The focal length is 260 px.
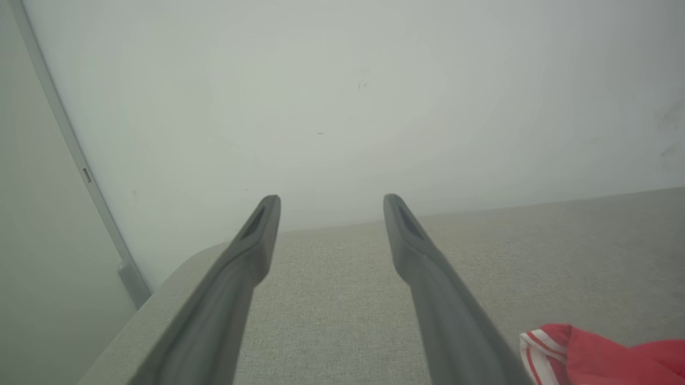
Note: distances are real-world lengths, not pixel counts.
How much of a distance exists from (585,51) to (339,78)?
0.531 m

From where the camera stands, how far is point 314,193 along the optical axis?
0.658 m

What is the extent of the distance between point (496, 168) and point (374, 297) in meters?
0.486

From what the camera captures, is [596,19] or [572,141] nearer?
[596,19]

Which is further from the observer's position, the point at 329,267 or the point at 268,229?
the point at 329,267

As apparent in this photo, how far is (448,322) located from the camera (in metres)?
0.060

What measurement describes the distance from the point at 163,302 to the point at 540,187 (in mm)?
821

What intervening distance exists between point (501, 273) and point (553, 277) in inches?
2.18

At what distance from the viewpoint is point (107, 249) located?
67.6 cm

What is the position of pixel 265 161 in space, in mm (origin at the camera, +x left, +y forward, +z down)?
(187, 634, -50)

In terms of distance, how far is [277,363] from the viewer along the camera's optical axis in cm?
25.6

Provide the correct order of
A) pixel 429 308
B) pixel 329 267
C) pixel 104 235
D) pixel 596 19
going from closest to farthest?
pixel 429 308, pixel 329 267, pixel 596 19, pixel 104 235

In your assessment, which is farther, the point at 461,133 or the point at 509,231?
the point at 461,133

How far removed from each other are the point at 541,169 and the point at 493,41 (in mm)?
326

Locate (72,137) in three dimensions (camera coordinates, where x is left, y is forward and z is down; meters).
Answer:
(0.649, 0.600, -0.106)

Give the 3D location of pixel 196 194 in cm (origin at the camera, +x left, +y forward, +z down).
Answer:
(37.6, 66.8, 3.1)

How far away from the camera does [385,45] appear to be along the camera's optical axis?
1.774ft

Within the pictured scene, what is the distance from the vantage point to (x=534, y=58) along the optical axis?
54.5 centimetres

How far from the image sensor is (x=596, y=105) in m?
0.578

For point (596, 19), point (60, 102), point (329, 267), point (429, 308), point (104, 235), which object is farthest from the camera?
point (104, 235)

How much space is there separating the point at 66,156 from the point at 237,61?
47.0cm

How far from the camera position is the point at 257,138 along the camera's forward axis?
0.613 meters

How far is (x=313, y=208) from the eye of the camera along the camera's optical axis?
26.48 inches
